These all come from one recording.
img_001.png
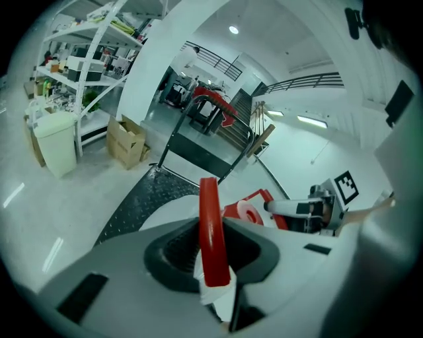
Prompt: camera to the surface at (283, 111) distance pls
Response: 3.577 m.

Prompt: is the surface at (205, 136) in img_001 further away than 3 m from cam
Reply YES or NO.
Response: NO.

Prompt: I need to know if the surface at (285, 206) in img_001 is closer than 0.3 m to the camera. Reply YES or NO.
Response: YES.

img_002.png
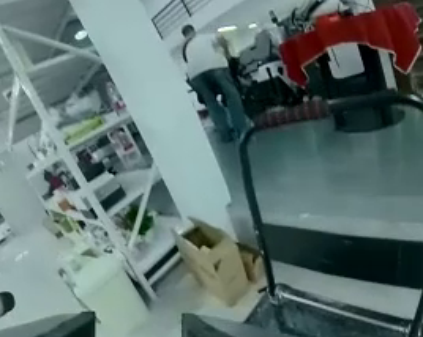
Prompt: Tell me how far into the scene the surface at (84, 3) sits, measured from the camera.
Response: 0.993 m.

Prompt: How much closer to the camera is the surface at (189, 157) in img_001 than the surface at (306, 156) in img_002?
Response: 1.095 m.

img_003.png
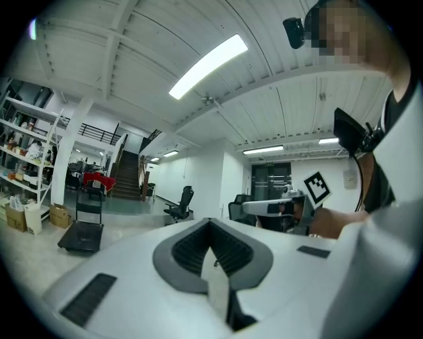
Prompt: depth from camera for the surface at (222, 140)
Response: 3.165 m.

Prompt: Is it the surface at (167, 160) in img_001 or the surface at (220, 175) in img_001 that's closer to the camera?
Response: The surface at (220, 175) in img_001.

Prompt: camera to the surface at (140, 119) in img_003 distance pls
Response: 2.105 m.

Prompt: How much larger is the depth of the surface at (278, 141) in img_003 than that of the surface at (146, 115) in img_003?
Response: 0.506 m.

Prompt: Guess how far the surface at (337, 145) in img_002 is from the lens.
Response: 1.745 m.

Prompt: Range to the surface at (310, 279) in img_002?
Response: 1.087 m.

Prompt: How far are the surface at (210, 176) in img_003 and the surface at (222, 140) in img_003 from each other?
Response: 1.224 m.

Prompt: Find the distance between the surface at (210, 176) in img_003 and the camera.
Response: 3.148 m.

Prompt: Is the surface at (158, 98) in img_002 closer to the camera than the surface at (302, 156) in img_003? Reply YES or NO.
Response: YES.

